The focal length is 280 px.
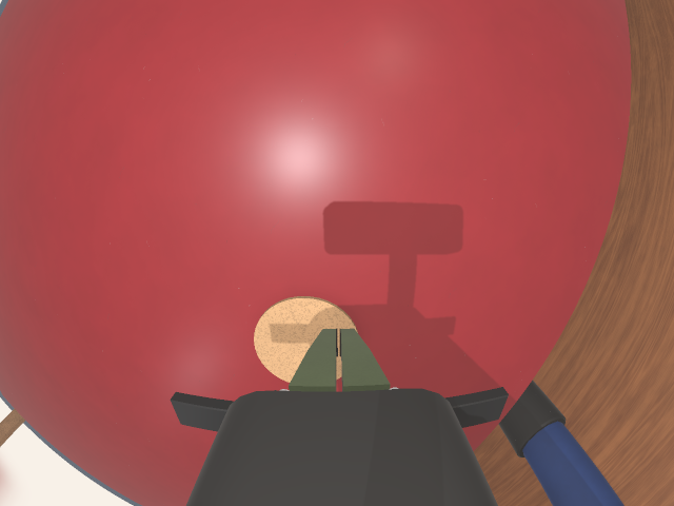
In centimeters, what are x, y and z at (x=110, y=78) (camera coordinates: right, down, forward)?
(-21.2, -16.3, 16.1)

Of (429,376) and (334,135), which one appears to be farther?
(429,376)

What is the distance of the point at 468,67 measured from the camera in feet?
0.558

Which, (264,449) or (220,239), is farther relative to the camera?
(220,239)

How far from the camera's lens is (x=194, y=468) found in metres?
0.283

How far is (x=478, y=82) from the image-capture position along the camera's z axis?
0.568 ft

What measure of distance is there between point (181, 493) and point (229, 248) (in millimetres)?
497

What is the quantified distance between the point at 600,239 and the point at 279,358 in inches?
14.02

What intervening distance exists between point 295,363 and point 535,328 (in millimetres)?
242

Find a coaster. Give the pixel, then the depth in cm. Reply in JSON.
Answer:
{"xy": [296, 332], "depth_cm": 21.8}

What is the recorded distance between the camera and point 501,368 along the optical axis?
240 millimetres

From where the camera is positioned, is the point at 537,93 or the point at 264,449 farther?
the point at 537,93

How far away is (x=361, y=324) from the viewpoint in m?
0.221

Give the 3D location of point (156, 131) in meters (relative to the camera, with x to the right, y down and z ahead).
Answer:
(-0.147, -0.099, 0.178)

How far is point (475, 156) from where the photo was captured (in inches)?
7.43

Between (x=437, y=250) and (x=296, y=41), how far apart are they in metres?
0.195

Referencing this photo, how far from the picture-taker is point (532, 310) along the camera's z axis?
224mm

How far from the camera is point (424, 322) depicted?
8.74 inches
